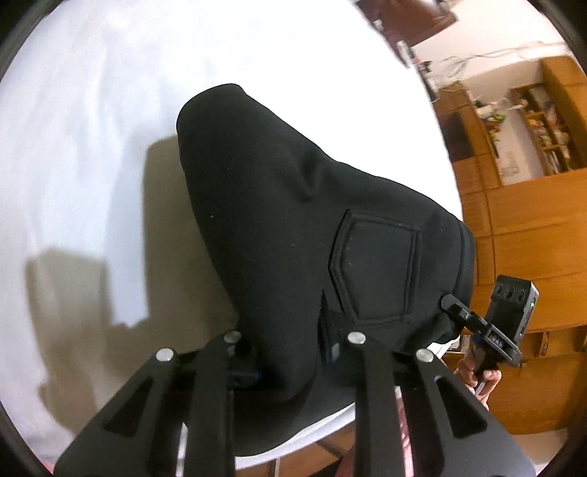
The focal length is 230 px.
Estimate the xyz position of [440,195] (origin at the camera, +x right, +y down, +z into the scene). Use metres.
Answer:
(0.412, -0.130, 0.533)

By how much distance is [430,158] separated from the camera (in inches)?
21.49

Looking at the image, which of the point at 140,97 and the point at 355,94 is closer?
the point at 140,97

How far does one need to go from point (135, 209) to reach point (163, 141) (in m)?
0.054

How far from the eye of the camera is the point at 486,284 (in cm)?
117.1

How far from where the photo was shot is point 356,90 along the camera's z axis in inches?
13.70

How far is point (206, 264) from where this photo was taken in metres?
0.146

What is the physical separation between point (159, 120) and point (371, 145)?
307 mm

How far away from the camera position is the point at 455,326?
0.732 feet

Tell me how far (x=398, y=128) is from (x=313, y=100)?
29.6 centimetres

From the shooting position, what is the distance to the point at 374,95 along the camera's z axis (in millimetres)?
398

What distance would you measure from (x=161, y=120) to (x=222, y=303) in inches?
5.66

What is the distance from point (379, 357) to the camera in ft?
0.220

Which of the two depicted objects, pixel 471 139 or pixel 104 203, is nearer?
pixel 104 203

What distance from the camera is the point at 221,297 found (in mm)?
148

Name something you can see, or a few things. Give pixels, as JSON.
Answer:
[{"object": "white bed sheet", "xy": [92, 147]}, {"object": "folded black pants", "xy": [294, 228]}]

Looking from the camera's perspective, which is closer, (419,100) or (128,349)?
(128,349)

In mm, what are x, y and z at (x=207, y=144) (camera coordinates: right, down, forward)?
(-42, -47, 96)
